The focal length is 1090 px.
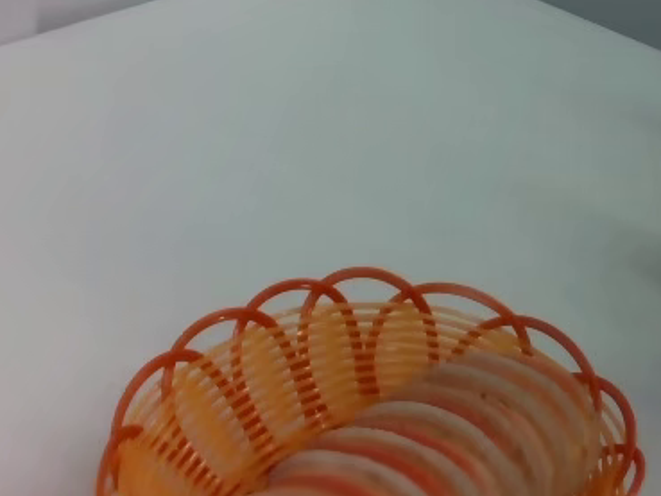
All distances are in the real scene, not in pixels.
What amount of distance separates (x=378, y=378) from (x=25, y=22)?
30.2 cm

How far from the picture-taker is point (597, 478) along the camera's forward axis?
1.128 feet

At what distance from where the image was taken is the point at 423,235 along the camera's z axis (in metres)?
0.499

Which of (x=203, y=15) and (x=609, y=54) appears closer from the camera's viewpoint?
(x=203, y=15)

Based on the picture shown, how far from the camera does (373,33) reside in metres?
0.693

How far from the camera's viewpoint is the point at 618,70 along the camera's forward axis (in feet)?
2.458

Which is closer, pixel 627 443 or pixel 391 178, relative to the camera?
pixel 627 443

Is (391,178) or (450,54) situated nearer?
(391,178)

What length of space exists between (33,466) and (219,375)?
0.061 m

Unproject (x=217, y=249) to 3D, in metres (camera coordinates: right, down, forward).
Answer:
(-0.046, 0.001, 0.450)

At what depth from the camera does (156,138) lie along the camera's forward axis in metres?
0.514

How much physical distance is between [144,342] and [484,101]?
32.2cm

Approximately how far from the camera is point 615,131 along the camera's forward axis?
65.5cm

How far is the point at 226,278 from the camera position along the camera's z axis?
17.13 inches

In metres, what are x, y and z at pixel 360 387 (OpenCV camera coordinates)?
(0.010, 0.047, 0.367)

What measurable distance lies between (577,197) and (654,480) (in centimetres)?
20.6

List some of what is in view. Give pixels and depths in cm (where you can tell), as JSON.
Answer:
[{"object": "basket", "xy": [140, 434], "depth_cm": 30.2}, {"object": "bread", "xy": [396, 487]}]

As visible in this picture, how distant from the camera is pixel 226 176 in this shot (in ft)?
1.644
